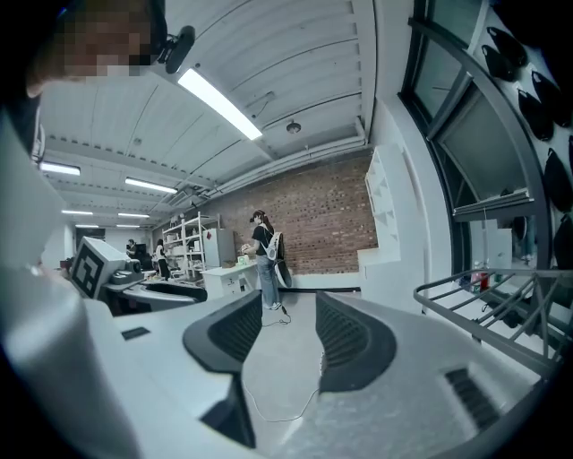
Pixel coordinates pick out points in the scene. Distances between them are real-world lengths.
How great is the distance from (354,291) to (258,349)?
5.831ft

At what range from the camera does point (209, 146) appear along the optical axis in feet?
6.643

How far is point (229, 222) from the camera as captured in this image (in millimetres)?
3372

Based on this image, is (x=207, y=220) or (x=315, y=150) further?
(x=207, y=220)

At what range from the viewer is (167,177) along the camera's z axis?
2.215 meters

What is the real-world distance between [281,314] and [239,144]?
2924 mm

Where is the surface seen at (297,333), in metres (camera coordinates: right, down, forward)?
(0.110, 1.264, 1.315)

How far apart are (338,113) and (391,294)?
2517 mm

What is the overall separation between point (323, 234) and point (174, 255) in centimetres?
455.7

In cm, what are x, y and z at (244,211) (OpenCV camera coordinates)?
(-104.8, -33.6, 316.4)

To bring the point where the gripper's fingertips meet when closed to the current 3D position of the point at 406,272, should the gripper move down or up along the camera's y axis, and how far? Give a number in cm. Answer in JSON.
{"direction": "down", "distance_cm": 38.8}

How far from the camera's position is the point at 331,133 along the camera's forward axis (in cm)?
215.5

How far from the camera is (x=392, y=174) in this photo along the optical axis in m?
1.070

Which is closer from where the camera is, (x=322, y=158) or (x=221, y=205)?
(x=322, y=158)

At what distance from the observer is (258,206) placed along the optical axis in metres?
3.013

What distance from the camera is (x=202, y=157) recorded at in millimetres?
2267

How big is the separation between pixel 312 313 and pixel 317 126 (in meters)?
2.954

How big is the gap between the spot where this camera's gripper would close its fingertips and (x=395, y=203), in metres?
1.411

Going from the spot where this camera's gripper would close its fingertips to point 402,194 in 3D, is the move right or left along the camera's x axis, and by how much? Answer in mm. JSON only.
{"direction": "right", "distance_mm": 1082}

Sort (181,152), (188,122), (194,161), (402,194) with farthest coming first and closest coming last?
1. (194,161)
2. (181,152)
3. (188,122)
4. (402,194)

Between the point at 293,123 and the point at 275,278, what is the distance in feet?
7.338

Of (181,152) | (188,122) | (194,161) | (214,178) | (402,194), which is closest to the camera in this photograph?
(402,194)

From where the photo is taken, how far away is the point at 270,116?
1656 millimetres

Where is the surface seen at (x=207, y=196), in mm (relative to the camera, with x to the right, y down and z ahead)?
(-2192, -764, 3299)

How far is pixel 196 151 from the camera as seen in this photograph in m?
2.028

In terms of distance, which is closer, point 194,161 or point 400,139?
point 400,139

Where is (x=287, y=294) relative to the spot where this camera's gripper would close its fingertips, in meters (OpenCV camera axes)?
(-0.001, 1.320, 2.384)
